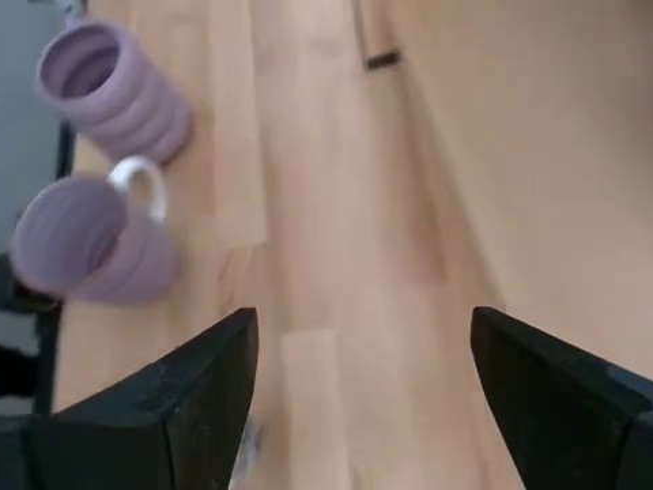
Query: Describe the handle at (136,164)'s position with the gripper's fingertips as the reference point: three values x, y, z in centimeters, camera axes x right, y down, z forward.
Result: (-15.3, -8.2, 21.7)
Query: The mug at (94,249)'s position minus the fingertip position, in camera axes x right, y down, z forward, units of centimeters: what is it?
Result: (-20.0, -1.8, 24.5)
